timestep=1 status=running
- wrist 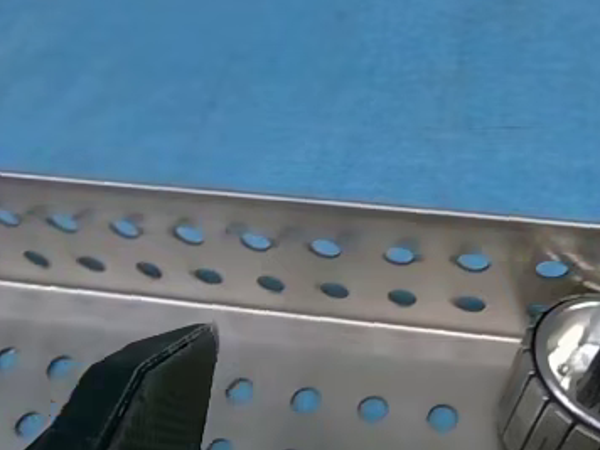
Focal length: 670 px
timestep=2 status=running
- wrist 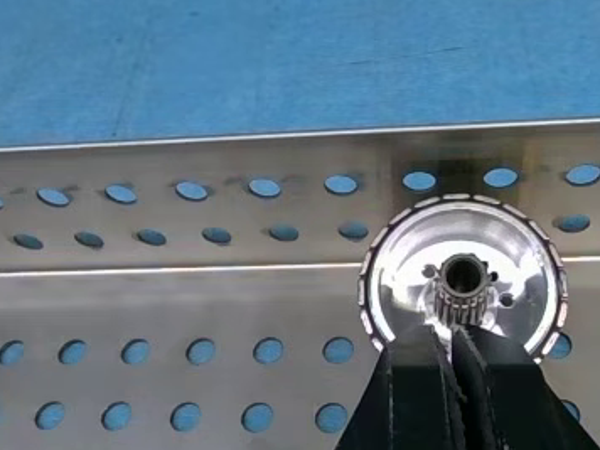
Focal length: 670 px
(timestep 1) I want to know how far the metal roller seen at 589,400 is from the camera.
around 106 mm
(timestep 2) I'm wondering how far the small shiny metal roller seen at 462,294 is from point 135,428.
around 67 mm
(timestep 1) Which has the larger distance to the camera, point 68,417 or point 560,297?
point 560,297
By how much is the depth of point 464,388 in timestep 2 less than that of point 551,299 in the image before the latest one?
46 mm
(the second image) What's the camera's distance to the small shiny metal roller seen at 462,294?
around 107 mm
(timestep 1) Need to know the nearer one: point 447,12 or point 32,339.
point 32,339
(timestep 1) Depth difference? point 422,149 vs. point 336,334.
around 23 mm
